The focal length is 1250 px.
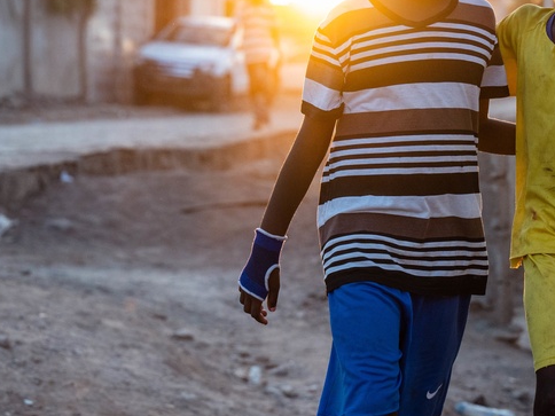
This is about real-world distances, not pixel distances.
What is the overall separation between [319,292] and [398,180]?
554cm

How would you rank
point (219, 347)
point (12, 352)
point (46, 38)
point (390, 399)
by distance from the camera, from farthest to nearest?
point (46, 38)
point (219, 347)
point (12, 352)
point (390, 399)

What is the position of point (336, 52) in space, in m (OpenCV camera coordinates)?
(0.13, -0.35, 2.79)

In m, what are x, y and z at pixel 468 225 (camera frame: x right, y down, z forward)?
(0.43, 0.04, 2.83)

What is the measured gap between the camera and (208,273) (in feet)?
28.7

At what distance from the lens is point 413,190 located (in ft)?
9.00

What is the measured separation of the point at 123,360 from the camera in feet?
18.8

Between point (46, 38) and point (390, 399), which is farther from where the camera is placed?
point (46, 38)

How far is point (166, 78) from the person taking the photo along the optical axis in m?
23.7

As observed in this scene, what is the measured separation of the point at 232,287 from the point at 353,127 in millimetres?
5539

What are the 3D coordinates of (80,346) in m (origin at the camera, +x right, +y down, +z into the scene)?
(-0.91, 0.64, 5.72)

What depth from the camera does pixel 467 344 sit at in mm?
7510

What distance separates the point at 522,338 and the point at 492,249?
0.58 metres

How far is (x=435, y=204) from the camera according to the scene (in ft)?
9.07

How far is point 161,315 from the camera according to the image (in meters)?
6.99

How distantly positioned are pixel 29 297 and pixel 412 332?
400 cm

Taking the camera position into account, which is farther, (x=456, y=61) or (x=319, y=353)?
(x=319, y=353)

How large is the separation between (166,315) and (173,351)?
0.87 meters

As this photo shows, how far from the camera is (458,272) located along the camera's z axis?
2.79 m

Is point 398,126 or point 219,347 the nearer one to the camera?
point 398,126

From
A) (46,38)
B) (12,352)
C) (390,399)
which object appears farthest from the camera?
(46,38)

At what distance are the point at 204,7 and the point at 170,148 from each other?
64.4ft

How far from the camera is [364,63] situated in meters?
2.77
